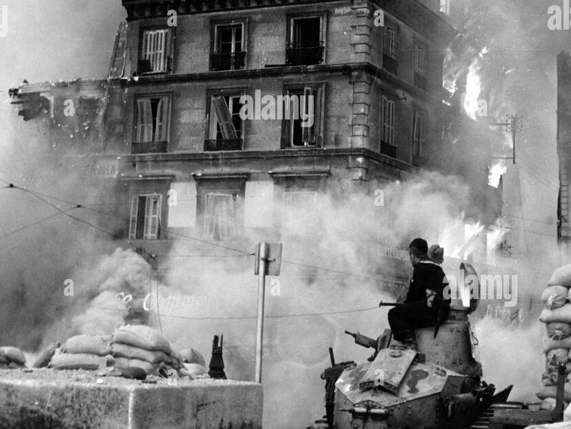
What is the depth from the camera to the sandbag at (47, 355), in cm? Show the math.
Edges: (54, 342), (38, 368)
Real span parallel to the image plane ≈ 24.7 cm
Span in pixels = √((54 - 38)² + (368 - 342)²) = 31 px
Focal length ≈ 1130 px
Distance from the camera = focal length × real span / span in pixels = 1130 × 24.7 / 31 = 900.4 cm
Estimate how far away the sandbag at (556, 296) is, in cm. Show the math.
Edges: (541, 297), (568, 297)
Real span parallel to the image plane ≈ 27.4 cm
Span in pixels = 568 - 541 = 27 px
Distance from the camera = focal length × real span / span in pixels = 1130 × 27.4 / 27 = 1146.7 cm
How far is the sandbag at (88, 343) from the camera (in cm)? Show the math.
Edges: (61, 344), (110, 347)
Real span parallel to the image plane ≈ 37.3 cm
Span in pixels = √((110 - 61)² + (347 - 344)²) = 49 px
Distance from the camera = focal length × real span / span in pixels = 1130 × 37.3 / 49 = 860.2 cm
